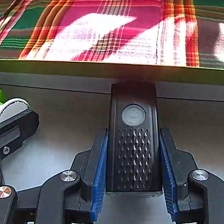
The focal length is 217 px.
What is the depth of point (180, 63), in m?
0.163
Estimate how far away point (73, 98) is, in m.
0.152
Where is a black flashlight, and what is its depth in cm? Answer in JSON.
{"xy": [134, 136], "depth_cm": 10.9}
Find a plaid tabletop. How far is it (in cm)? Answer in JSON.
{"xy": [133, 10], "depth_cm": 20.5}
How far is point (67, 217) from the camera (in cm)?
6.2
